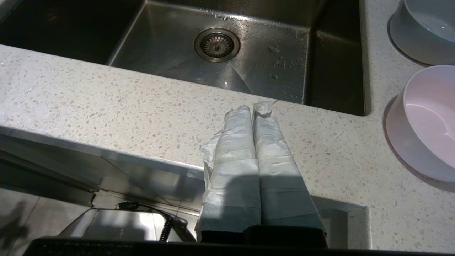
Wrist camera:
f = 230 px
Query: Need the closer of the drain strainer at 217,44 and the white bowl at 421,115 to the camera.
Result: the white bowl
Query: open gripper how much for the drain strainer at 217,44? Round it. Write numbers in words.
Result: eleven centimetres
